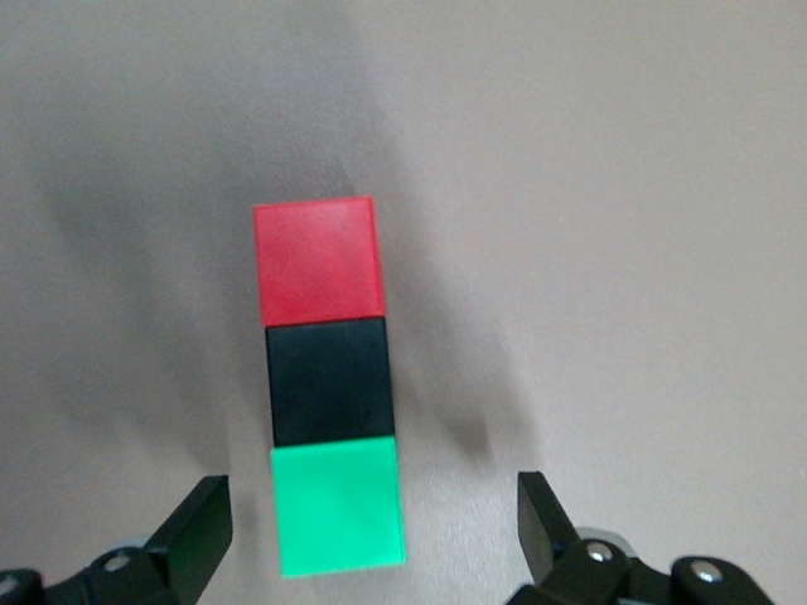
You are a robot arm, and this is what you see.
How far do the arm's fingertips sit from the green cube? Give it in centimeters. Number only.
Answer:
4.0
